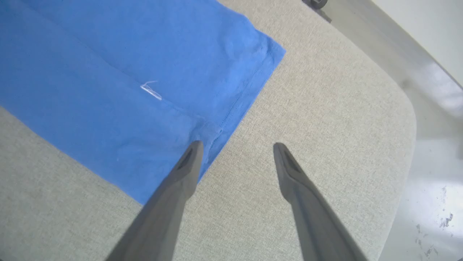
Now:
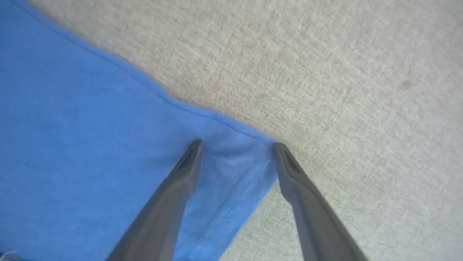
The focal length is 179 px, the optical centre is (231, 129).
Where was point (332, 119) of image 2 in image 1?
[284, 111]
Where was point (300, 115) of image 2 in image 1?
[270, 107]
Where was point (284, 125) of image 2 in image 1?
[264, 111]
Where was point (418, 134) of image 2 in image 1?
[323, 124]
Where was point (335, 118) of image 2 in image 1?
[285, 111]
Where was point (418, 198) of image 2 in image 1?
[332, 158]
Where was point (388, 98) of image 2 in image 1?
[306, 106]
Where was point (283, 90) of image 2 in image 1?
[263, 96]
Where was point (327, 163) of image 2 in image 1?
[284, 131]
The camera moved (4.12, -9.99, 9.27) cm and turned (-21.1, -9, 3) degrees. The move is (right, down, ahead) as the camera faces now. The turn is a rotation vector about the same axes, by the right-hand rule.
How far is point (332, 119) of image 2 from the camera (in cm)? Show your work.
Match in image 1: (284, 111)
Lens distortion: small
Corrected for the turn = (284, 111) rotated by (21.1, 9, -3) degrees = (322, 30)
Shift in y = 30 − 119 = -89 px
Pixels from centre = 30 − 129 = -99 px
Depth = (focal length × move down − pixels from centre × move ahead) / shift = (179 × (-9.99) − (-99) × 9.27) / (-89) = (-1788.21 − (-917.73)) / (-89) = -870.48 / (-89) = 9.8 cm
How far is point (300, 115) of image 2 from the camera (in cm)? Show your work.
Match in image 1: (270, 107)
Lens distortion: small
Corrected for the turn = (270, 107) rotated by (21.1, 9, -3) degrees = (305, 27)
Shift in y = 27 − 115 = -88 px
Pixels from centre = 27 − 129 = -102 px
Depth = (focal length × move down − pixels from centre × move ahead) / shift = (179 × (-9.99) − (-102) × 9.27) / (-88) = (-1788.21 − (-945.54)) / (-88) = -842.67 / (-88) = 9.6 cm
